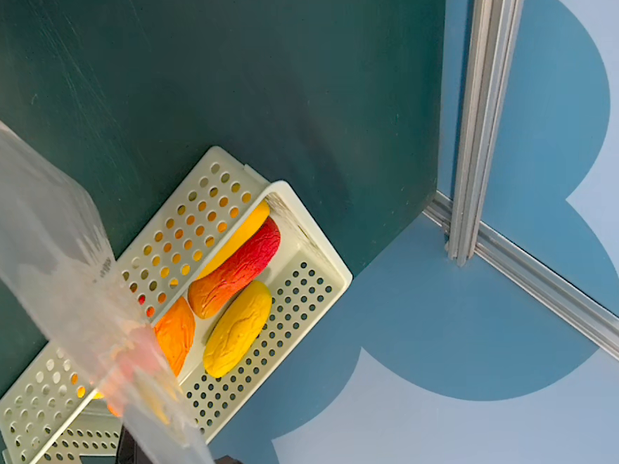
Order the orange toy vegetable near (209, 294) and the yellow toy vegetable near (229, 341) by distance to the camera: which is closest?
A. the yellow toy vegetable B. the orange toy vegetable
B
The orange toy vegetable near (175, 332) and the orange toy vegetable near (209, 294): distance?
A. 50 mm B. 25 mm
A
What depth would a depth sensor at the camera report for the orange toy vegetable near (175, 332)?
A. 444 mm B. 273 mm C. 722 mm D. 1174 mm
A
